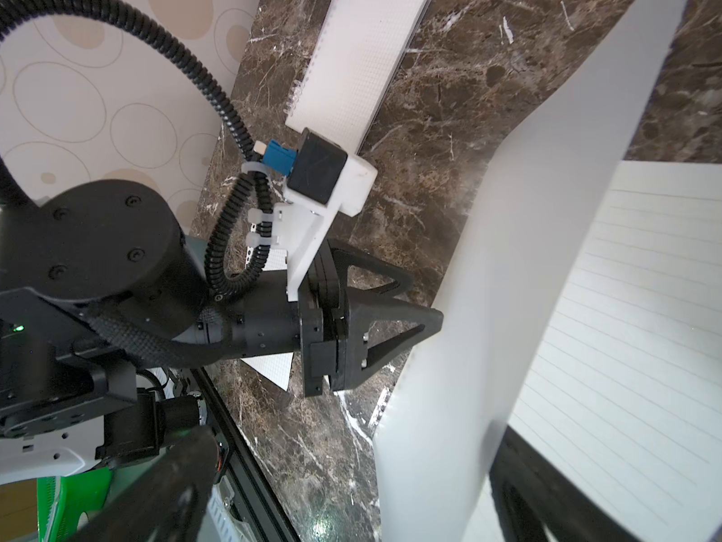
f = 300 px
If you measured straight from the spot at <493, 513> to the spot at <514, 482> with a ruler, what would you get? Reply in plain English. Estimated: 7.6 in.
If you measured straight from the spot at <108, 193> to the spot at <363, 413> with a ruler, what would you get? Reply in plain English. Estimated: 10.5 in.
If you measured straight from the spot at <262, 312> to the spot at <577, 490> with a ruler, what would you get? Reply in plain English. Estimated: 6.5 in.
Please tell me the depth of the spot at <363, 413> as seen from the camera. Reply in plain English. Maybe 12.0 in.
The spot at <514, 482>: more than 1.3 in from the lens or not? Yes
